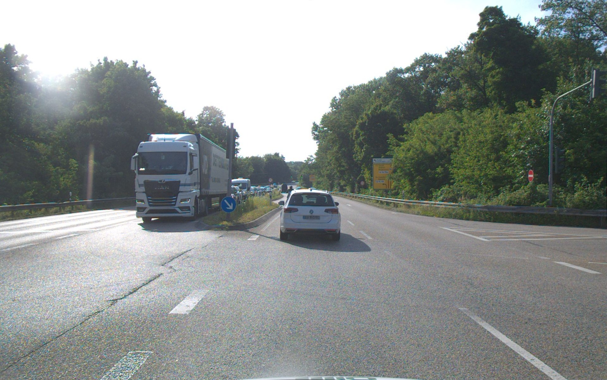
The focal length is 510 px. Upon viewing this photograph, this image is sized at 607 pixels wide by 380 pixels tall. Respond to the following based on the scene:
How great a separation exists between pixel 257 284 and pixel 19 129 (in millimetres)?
42203

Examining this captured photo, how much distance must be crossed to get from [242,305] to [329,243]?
7305 mm

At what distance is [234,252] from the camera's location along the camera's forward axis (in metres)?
11.9

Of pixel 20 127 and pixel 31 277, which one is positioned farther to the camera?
pixel 20 127

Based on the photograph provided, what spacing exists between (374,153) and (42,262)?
6214 centimetres

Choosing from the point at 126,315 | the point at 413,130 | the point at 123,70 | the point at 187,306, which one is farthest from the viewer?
the point at 413,130

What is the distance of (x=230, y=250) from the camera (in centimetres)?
1219

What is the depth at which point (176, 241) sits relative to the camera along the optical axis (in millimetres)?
14467

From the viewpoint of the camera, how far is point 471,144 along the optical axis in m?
36.5

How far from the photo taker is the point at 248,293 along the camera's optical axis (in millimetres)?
7290

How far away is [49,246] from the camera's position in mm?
13637

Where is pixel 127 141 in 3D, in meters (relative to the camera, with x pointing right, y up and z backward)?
(-19.62, 4.73, -55.30)

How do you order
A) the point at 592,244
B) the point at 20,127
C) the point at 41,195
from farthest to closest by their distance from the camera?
the point at 20,127
the point at 41,195
the point at 592,244

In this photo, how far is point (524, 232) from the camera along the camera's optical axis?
61.5 feet

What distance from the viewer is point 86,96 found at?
2774 inches

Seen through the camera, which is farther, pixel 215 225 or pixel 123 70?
pixel 123 70

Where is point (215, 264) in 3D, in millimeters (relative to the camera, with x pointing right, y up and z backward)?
(-1840, -1458, -10115)

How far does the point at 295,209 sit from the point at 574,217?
16.7 m

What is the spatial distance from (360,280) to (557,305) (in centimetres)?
302

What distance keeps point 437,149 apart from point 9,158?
34.5 metres

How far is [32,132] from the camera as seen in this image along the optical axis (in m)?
43.1

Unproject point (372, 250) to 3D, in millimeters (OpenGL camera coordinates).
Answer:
(1573, -1484, -12584)

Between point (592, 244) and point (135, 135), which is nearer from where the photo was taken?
point (592, 244)
